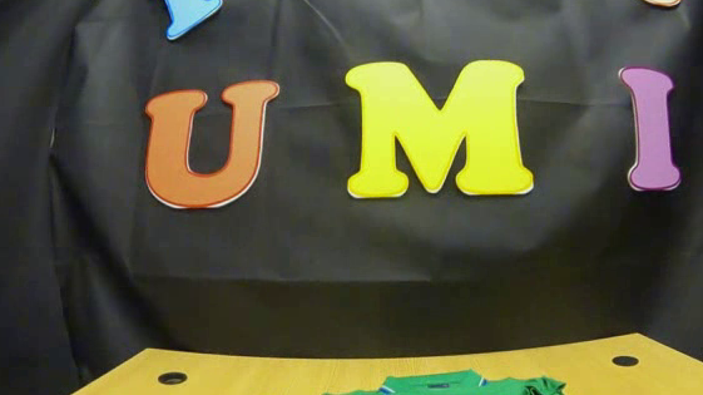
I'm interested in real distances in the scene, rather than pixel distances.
Going straight from the spot at (519, 314) to the spot at (82, 317) covers 0.92 meters.
The spot at (154, 4) lies at roughly 0.85 meters from the camera.
Of the pair the spot at (539, 279) and the spot at (290, 93), the one farther out is the spot at (290, 93).
The spot at (519, 314) lies at roughly 0.65 meters from the camera.
The camera's distance to the spot at (382, 326) comes out to 0.67 meters.
From the lens, the spot at (367, 282) is about 0.67 meters away.
The camera's distance to the spot at (82, 317) comes out to 0.71 meters.
